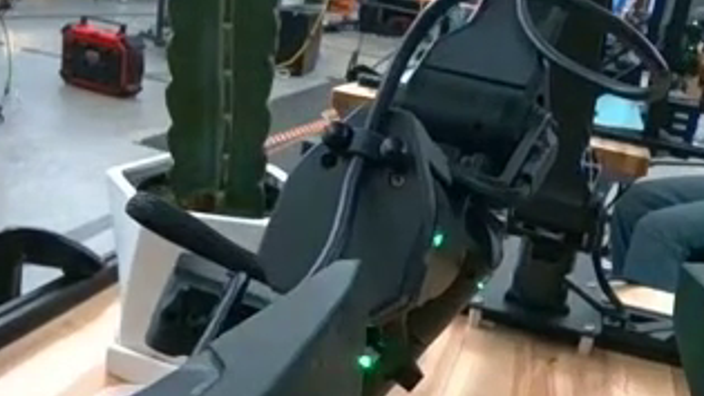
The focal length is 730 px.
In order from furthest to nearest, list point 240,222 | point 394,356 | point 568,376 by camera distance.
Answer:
point 568,376
point 240,222
point 394,356

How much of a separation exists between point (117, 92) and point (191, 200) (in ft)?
14.432

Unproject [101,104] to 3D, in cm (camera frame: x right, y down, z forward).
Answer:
(-144.4, -55.8, 453.5)

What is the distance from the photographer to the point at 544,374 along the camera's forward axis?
617 millimetres

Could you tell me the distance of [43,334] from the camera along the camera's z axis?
0.601 metres

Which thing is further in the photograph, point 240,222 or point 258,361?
point 240,222

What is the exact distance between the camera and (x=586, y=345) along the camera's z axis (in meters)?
0.658

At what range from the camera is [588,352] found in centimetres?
65.9

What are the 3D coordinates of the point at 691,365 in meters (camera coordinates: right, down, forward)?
(0.047, 0.023, 0.095)

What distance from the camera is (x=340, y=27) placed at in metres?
5.396

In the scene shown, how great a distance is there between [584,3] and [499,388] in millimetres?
363

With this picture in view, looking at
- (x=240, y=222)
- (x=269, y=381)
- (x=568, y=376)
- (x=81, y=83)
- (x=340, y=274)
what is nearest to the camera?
(x=269, y=381)

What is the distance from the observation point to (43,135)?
3837 millimetres

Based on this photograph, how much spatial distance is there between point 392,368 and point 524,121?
126mm

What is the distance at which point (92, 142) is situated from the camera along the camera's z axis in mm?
3823

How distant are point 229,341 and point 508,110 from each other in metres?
0.266

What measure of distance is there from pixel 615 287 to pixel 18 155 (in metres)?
3.301

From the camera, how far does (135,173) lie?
0.549m

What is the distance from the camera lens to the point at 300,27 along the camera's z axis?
5.259 m

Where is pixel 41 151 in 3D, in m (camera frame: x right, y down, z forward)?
(-1.410, -0.222, 3.611)

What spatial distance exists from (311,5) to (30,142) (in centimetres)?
222.3

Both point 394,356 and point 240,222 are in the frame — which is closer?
point 394,356

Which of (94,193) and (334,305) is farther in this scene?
(94,193)
